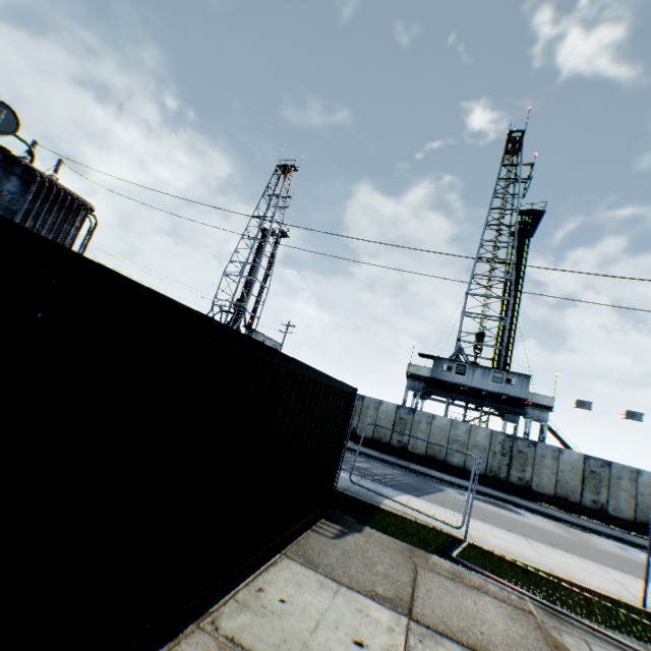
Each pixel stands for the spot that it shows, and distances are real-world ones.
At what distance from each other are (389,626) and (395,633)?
0.12 m

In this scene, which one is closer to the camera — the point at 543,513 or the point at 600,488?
the point at 543,513

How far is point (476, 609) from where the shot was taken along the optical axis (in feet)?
17.3

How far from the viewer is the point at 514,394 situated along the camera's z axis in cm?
2420

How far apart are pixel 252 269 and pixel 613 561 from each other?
48.3m

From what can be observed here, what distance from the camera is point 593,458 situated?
1895 centimetres

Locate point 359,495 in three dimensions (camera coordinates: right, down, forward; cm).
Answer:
(105, 525, 1003)

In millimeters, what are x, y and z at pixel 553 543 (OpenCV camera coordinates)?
(8178, 7813, 11656)

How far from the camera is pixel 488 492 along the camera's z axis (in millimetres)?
17781

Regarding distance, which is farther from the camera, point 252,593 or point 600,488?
point 600,488

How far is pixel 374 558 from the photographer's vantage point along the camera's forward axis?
19.9 ft

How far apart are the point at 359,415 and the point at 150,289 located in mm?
22797

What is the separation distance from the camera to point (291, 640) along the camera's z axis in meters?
3.56

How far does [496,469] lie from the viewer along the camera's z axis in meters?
20.2

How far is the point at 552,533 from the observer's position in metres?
13.2

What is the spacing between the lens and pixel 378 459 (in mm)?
19719

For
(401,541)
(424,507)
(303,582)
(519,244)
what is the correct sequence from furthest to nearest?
(519,244) > (424,507) > (401,541) > (303,582)

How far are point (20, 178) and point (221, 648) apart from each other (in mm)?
11759

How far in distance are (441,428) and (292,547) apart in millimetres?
18505

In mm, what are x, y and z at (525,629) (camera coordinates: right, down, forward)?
(3137, 4766, 5109)

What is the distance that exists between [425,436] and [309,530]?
17.4 metres

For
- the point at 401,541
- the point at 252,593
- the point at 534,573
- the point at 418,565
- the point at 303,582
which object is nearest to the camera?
the point at 252,593

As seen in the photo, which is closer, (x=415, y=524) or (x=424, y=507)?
(x=415, y=524)
